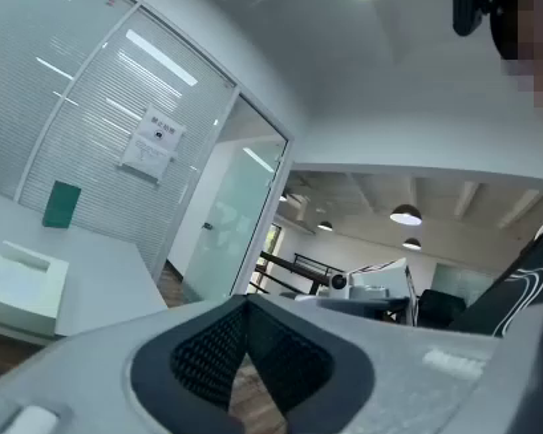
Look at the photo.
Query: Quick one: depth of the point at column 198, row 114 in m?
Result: 1.48
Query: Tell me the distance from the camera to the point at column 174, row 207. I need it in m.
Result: 1.51
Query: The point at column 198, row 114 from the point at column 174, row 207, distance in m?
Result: 0.81
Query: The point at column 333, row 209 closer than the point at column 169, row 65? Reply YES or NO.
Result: NO
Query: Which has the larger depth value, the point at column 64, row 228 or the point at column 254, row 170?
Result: point at column 254, row 170
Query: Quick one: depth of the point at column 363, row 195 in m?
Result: 4.86
